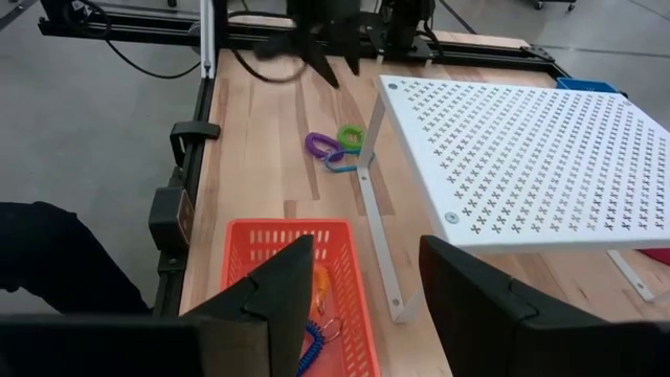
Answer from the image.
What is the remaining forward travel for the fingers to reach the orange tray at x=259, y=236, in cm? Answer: 18.7 centimeters
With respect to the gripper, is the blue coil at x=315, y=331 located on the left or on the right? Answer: Left
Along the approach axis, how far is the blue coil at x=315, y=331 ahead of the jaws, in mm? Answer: 138 millimeters
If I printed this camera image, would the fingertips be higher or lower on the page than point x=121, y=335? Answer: Higher
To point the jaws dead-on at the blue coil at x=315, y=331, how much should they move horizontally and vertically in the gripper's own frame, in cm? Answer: Left 2.8 centimeters, then down 16.3 centimeters
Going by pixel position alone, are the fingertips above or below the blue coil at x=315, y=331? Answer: Above
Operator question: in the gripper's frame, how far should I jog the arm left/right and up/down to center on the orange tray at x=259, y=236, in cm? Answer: Left 8.2 centimeters, then down 9.6 centimeters
